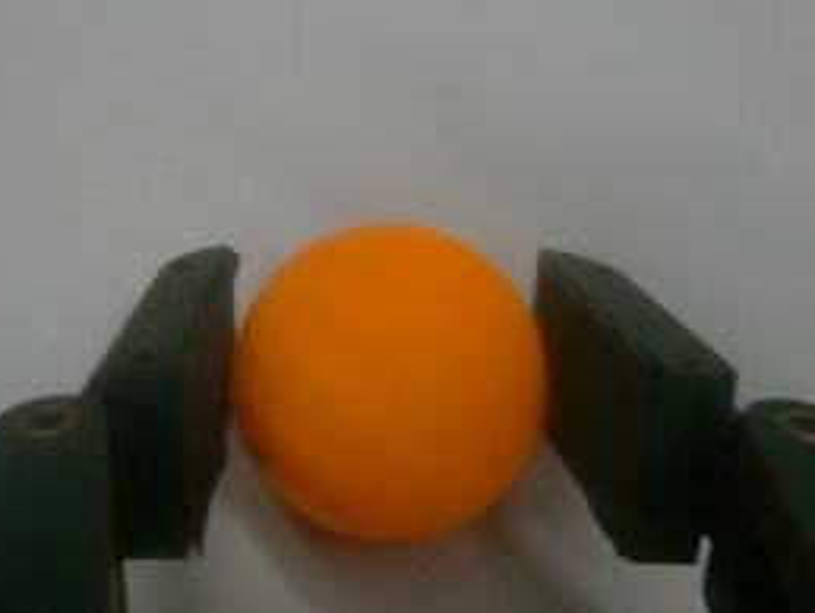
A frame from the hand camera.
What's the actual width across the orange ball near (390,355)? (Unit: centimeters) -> about 3.7 cm
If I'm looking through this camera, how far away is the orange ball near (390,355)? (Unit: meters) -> about 0.075 m
